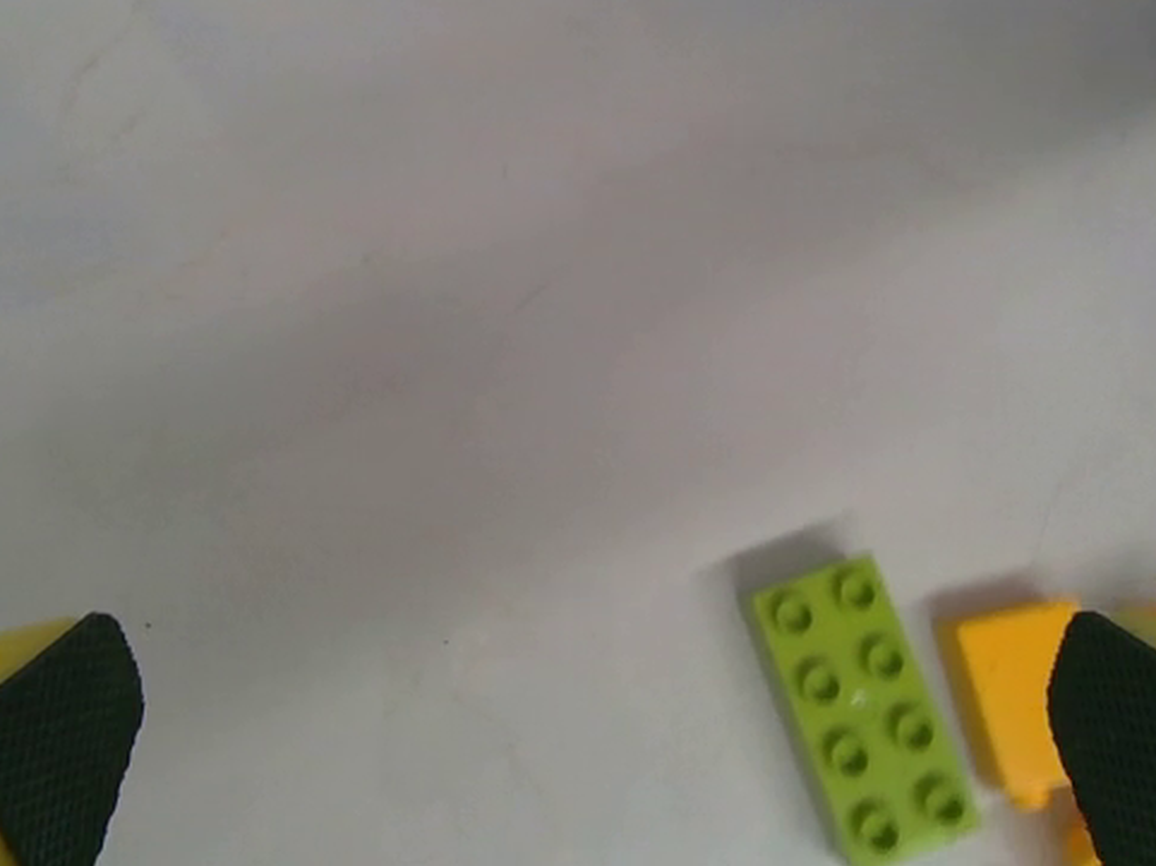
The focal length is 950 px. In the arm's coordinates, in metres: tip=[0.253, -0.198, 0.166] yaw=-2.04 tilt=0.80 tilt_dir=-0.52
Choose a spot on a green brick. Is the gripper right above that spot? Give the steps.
Green brick: pixel (874, 740)
Spot straight below the gripper: (561, 659)
Offset right in the image: about 0.070 m
Offset up in the image: about -0.018 m
Image right, in the arm's axes = (cos(yaw), sin(yaw)) = (cos(-2.04), sin(-2.04)) = (-0.452, -0.892)
Image up, in the arm's axes = (-sin(yaw), cos(yaw)) = (0.892, -0.452)
Move = offset right * image right + offset up * image up = 0.070 * (-0.452, -0.892) + (-0.018) * (0.892, -0.452) = (-0.048, -0.054) m
Goal = tip + move = (0.253, -0.198) + (-0.048, -0.054) = (0.205, -0.252) m
Length of the move = sqrt((-0.048)^2 + (-0.054)^2) = 0.072 m
Lined up (within 0.02 m)? 0.072 >= 0.02, so no
